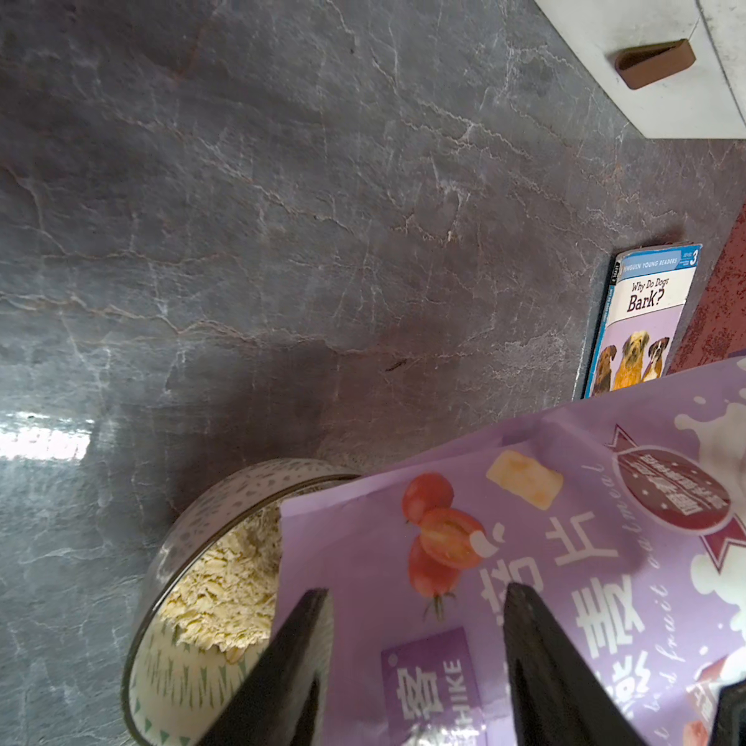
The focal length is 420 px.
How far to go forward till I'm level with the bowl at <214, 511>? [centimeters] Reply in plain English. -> 4.8 cm ahead.
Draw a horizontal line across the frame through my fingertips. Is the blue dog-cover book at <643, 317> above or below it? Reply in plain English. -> The blue dog-cover book at <643, 317> appears above the fingertips in the frame.
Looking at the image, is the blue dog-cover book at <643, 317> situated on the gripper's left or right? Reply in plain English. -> Right, as far as I can tell.
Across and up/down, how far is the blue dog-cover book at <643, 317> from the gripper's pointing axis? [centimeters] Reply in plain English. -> It's 23.6 cm right and 6.4 cm down.
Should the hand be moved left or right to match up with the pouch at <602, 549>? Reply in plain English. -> Hmm, right.
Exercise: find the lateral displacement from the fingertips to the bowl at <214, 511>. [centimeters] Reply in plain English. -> About 7.1 cm left.
